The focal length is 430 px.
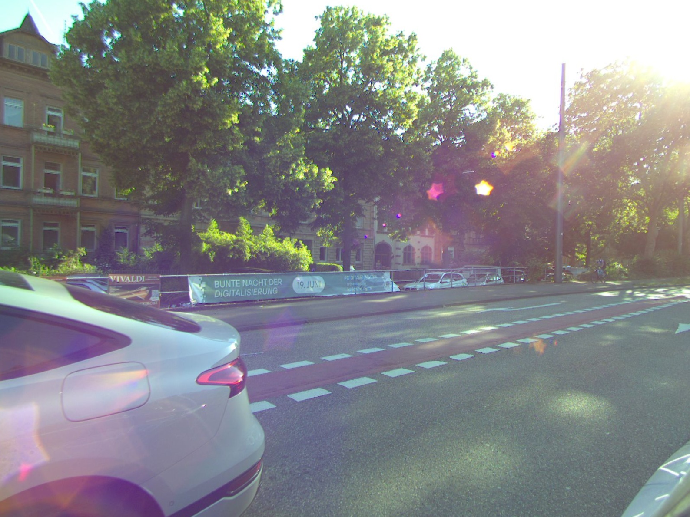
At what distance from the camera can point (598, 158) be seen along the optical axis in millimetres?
36197

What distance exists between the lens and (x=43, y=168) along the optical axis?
26.3 metres

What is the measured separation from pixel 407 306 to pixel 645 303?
8.51 m

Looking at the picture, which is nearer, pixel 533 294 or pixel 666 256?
pixel 533 294

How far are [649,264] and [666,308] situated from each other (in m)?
24.6

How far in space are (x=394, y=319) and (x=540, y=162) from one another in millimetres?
26167

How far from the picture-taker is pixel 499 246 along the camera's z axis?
43041 millimetres

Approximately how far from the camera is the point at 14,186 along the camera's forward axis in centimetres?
2539

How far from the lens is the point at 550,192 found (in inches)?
1487

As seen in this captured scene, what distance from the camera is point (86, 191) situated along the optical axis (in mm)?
28360

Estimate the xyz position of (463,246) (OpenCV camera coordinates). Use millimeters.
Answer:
(16361, -1613, 60362)

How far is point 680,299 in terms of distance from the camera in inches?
633

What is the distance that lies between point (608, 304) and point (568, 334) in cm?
690

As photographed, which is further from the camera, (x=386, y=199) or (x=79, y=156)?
(x=79, y=156)

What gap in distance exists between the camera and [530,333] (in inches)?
347

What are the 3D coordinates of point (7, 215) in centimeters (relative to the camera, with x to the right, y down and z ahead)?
(-2026, -249, 2503)

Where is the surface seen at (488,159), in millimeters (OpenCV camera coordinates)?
(10043, -6732, 30641)

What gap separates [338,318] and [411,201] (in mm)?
19312

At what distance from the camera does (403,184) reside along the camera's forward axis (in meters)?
24.4

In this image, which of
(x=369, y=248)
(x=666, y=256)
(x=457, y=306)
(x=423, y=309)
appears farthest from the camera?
(x=369, y=248)

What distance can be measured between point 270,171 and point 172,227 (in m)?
5.34

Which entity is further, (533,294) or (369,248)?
(369,248)

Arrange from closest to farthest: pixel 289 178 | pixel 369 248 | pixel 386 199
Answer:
1. pixel 289 178
2. pixel 386 199
3. pixel 369 248
